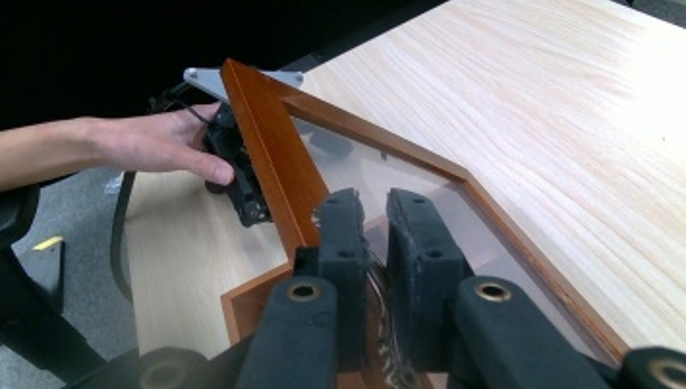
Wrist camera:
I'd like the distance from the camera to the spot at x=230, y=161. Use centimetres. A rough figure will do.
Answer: Its depth is about 34 centimetres.
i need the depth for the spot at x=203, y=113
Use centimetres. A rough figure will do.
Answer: Estimated at 36 centimetres.
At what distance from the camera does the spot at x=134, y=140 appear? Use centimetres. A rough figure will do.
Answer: Close to 35 centimetres.
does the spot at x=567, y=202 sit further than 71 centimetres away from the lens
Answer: no
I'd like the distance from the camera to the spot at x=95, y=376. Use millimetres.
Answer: It's roughly 508 millimetres from the lens.
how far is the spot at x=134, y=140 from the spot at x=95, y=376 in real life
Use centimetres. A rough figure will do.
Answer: Close to 34 centimetres.
